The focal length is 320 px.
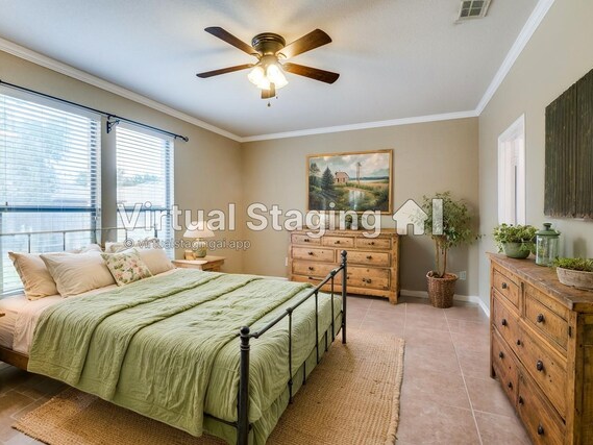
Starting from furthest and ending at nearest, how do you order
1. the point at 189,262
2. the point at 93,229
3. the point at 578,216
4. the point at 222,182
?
the point at 222,182 > the point at 189,262 > the point at 93,229 > the point at 578,216

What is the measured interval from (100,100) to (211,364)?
10.4 feet

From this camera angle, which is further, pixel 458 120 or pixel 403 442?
pixel 458 120

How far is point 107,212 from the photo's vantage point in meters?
3.45

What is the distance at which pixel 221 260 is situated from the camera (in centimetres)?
437

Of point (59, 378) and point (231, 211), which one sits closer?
point (59, 378)

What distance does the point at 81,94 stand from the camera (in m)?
3.14

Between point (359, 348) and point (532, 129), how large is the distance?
2.32 m

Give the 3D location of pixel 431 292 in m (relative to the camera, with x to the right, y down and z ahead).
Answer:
(1.81, 0.94, 4.33)

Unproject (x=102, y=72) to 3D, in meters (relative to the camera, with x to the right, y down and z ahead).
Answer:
(-1.96, -1.52, 3.11)

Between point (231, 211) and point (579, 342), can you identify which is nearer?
point (579, 342)

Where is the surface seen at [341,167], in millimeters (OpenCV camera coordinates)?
(726, -905, 5223)

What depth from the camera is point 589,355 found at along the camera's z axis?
1.24 m

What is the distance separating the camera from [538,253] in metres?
1.96

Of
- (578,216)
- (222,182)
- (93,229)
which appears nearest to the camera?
(578,216)

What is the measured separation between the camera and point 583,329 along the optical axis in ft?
4.05

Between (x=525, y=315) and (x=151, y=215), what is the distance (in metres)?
3.91

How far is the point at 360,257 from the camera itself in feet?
15.1

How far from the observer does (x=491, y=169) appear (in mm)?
3838

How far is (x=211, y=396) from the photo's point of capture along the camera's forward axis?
61.1 inches

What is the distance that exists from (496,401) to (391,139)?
3.68m

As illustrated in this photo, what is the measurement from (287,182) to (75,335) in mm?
4119

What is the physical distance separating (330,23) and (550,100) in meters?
1.59
